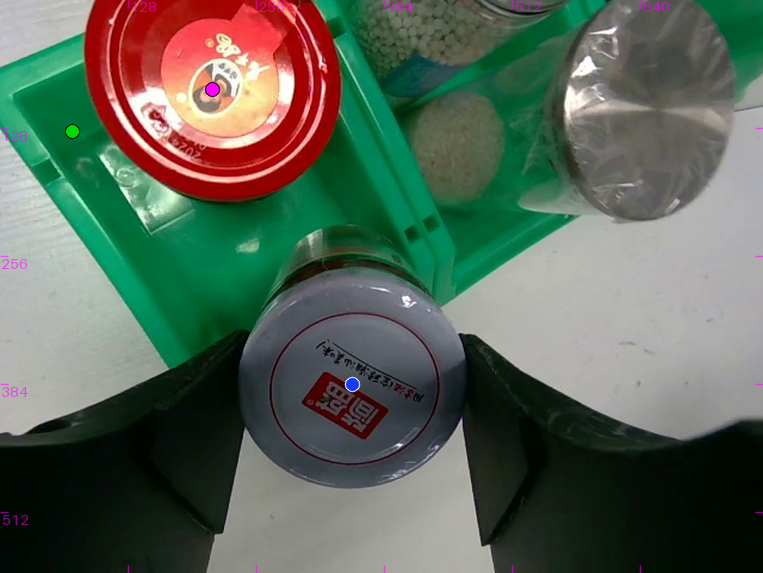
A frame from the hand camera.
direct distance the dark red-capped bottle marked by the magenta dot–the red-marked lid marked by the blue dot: 3.4 in.
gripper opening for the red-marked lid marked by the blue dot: 2.2 in.
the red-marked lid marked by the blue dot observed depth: 4.6 in.
